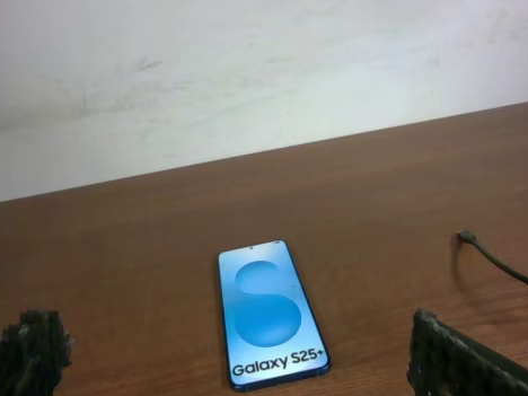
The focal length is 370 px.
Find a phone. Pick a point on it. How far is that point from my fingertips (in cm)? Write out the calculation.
Where the fingertips would meet: at (240, 333), depth: about 9.5 cm
Phone: at (278, 354), depth: about 27.4 cm
Ahead = object depth - fingertip depth = 27.4 - 9.5 = 17.9 cm
Right of the fingertips: about 2.6 cm
Down from the fingertips: about 7.9 cm
Distance = sqrt(ahead^2 + right^2 + down^2) = sqrt(17.9^2 + 2.6^2 + 7.9^2) = 19.7 cm
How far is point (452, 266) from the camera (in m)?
0.333
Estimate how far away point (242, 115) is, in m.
0.595
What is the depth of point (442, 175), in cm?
47.2
